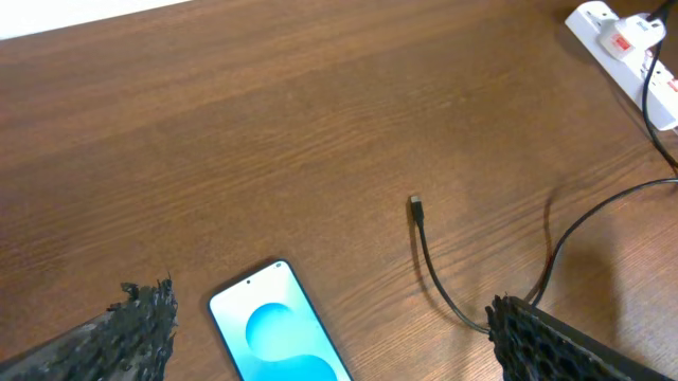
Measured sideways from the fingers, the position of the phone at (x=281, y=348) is five centimetres left.
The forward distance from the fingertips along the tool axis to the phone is twelve centimetres.
